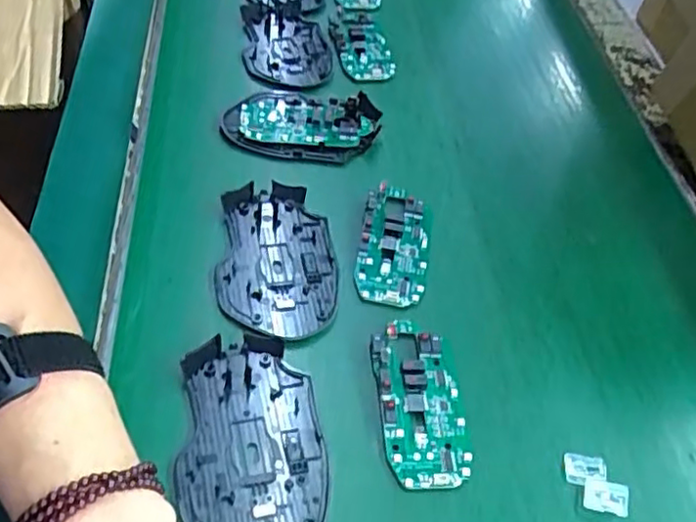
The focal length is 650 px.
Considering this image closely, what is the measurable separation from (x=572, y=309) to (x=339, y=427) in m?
0.17

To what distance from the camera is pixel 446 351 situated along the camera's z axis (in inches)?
14.82

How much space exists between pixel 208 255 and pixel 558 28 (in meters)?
0.40

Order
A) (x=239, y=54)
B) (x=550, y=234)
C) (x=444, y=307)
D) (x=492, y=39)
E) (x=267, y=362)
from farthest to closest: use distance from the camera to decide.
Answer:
(x=492, y=39), (x=239, y=54), (x=550, y=234), (x=444, y=307), (x=267, y=362)

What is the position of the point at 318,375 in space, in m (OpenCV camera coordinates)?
(-0.017, 0.064, 0.359)

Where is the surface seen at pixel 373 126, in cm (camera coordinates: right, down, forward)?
(1.9, -9.8, 47.6)

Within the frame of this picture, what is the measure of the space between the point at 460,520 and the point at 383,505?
39mm

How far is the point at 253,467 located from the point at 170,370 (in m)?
0.07

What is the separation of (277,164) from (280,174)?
0.043 ft

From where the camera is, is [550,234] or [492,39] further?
[492,39]

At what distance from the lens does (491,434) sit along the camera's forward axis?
0.35 m

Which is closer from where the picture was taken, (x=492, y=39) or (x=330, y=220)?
(x=330, y=220)

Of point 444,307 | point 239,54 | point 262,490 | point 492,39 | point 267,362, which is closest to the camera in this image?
point 262,490

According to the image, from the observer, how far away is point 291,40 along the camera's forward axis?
0.52 meters

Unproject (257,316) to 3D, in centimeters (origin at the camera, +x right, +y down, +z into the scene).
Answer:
(-5.3, 3.2, 37.8)

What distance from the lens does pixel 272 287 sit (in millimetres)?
388

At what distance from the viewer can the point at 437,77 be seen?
558 mm

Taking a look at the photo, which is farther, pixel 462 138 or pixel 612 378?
pixel 462 138

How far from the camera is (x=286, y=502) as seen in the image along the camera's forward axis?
314 millimetres

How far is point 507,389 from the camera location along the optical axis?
37.2cm

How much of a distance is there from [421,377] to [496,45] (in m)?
0.34

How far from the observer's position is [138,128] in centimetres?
45.4

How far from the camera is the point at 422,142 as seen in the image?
496mm
